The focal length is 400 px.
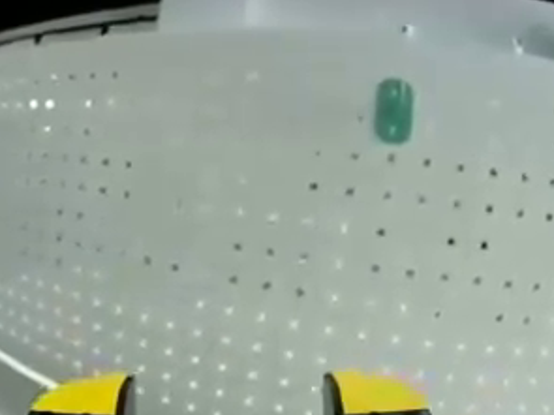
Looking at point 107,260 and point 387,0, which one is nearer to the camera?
point 107,260

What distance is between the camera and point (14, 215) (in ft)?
1.14

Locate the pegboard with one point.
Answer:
(297, 252)

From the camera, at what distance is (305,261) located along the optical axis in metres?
0.28

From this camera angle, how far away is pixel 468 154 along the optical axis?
25.4 centimetres

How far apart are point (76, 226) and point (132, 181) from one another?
0.250 feet

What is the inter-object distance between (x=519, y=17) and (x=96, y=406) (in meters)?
3.15

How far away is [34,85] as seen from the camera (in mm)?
333

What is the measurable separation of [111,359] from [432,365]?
0.28 meters

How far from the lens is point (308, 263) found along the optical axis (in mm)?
284

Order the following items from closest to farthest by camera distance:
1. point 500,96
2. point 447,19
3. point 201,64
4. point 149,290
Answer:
point 500,96 → point 201,64 → point 149,290 → point 447,19

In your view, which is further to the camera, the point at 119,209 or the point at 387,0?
the point at 387,0

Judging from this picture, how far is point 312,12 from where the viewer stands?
262.0 cm

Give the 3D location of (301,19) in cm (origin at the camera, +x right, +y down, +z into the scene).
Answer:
(20.3, -134.5, 264.4)

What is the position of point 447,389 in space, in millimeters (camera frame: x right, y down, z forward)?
(136, 140, 266)

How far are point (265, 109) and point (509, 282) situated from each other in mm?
221

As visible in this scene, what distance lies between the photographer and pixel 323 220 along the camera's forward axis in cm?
28.0

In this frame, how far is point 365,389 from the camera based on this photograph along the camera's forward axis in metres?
0.10
